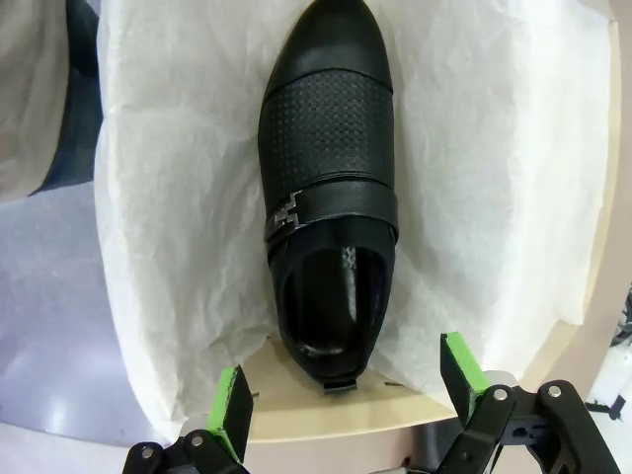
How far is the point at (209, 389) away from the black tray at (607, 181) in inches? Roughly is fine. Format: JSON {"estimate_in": null}
